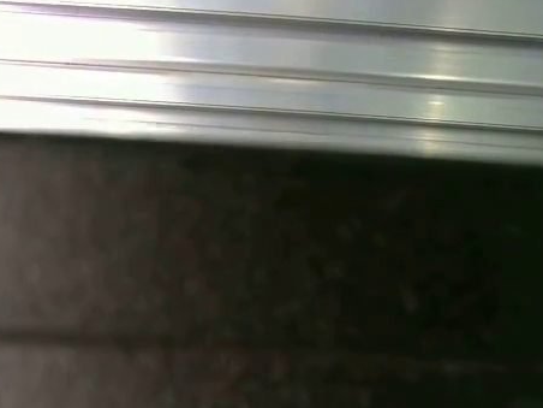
What's the range from the camera to the spot at column 441, row 71? Report lengths in cm. Answer in a sentence.
It's roughly 20.5 cm from the lens.
How far would I have to move to get from the spot at column 364, row 58 to the spot at column 138, row 22 in a straight line? Report lengths in cm. Tell me briefly.
Around 9.6 cm, point to point.
How far back from the lens is the spot at column 364, row 23? Report lengths in cm. Tell me briefly.
Maybe 20.5 cm.
How far does the spot at column 364, row 58 lie from the point of view of this shot? Report lengths in cm. Tell me briefly.
Approximately 20.4 cm.
please estimate depth for the spot at column 138, row 22
Report lengths in cm. Answer in a sentence.
The depth is 20.1 cm.
What's the distance from my viewpoint to the spot at column 455, row 22? Report lengths in cm. Tell me briefly.
Roughly 20.6 cm from the viewpoint.
